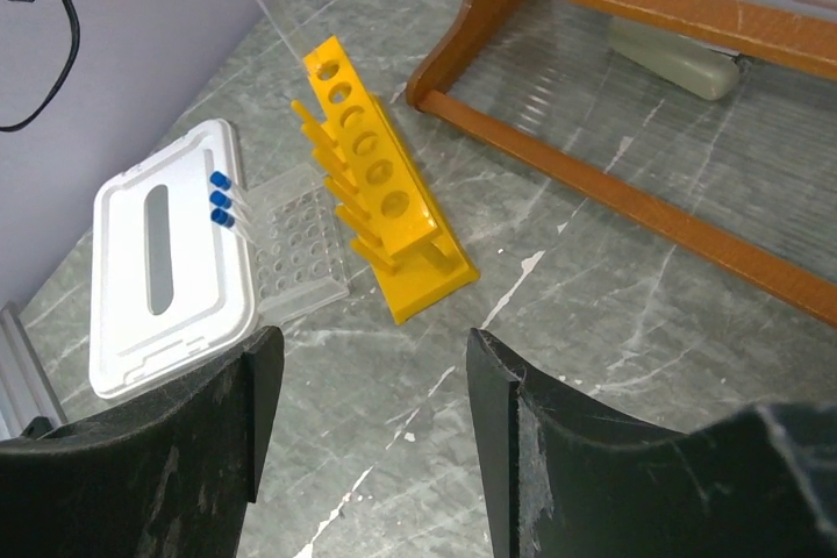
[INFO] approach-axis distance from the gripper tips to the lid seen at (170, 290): 24.6 cm
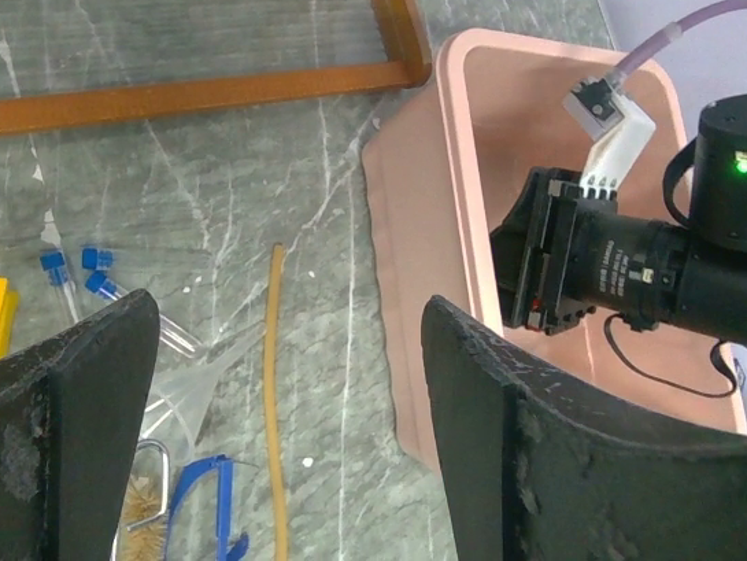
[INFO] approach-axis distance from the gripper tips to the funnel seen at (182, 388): 8.3 cm
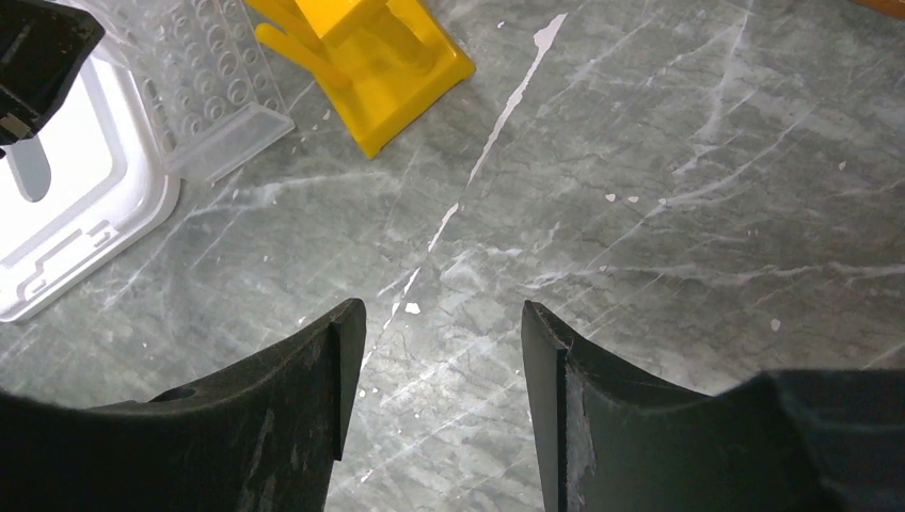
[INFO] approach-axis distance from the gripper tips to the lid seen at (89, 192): 15.6 cm
